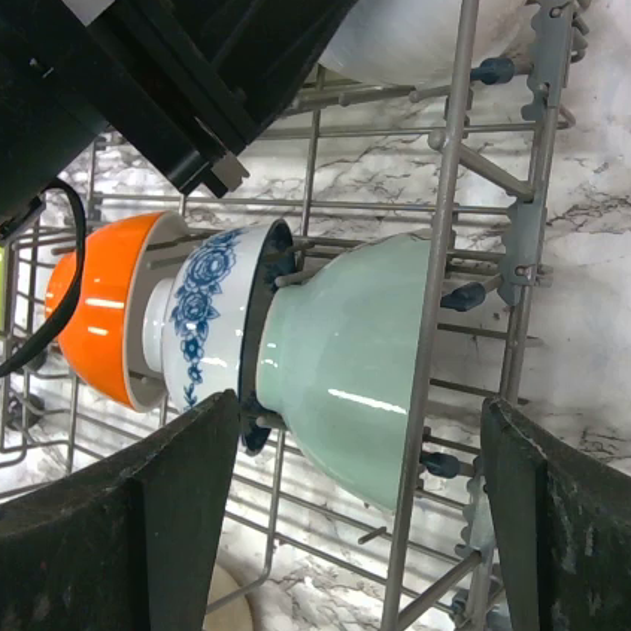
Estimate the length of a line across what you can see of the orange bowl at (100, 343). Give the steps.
True span ~ 9.6 cm
Edge pixels: (107, 396), (132, 218)
Apparent span = sqrt((132 - 107)**2 + (396 - 218)**2) = 180 px
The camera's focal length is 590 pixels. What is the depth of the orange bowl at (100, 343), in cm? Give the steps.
Distance from the camera = focal length * true span / apparent span = 590 * 9.6 / 180 = 31.5 cm
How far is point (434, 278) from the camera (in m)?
0.158
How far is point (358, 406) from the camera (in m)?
0.205
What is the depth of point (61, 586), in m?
0.069
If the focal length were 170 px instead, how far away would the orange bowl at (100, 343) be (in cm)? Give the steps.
Distance from the camera = focal length * true span / apparent span = 170 * 9.6 / 180 = 9.1 cm
